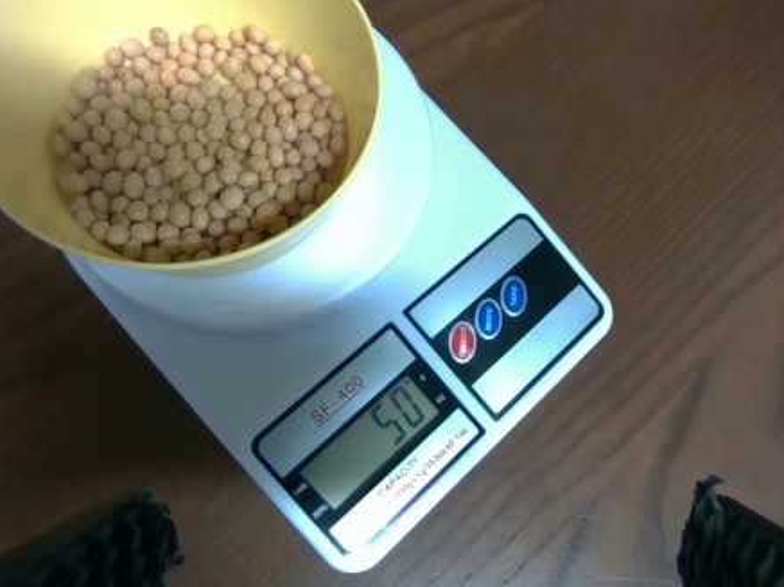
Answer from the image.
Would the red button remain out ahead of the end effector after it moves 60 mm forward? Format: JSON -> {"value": true}
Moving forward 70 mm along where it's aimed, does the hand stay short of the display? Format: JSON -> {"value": true}
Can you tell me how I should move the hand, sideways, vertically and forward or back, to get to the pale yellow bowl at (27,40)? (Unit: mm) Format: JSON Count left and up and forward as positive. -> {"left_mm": 120, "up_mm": 72, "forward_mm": 118}
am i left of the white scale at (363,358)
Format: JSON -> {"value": false}
